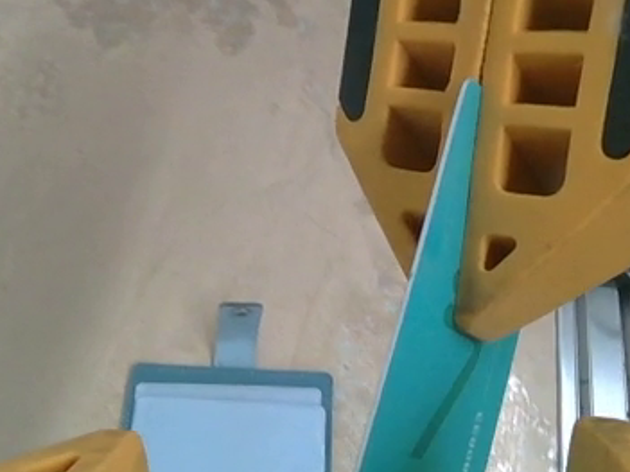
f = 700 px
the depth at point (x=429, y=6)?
The camera sees point (x=429, y=6) at a depth of 117 millimeters.

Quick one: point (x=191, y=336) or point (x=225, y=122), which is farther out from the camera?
Between point (x=191, y=336) and point (x=225, y=122), the one that lies farther from the camera is point (x=225, y=122).

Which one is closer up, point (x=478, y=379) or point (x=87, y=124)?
Measured from the camera, the closer of point (x=478, y=379) and point (x=87, y=124) is point (x=478, y=379).

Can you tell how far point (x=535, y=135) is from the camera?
From where the picture was taken, point (x=535, y=135) is about 103 millimeters away.

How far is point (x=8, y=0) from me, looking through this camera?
The picture puts point (x=8, y=0) at a depth of 492 millimeters.

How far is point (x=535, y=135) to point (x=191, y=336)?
The estimated distance from point (x=191, y=336) to point (x=535, y=135) is 307 millimeters.

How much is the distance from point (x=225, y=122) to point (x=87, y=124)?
In the real scene, point (x=225, y=122) and point (x=87, y=124) are separated by 87 millimeters, point to point.

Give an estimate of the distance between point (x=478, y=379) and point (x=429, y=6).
The Euclidean distance from point (x=478, y=379) to point (x=429, y=6) measures 65 millimeters.

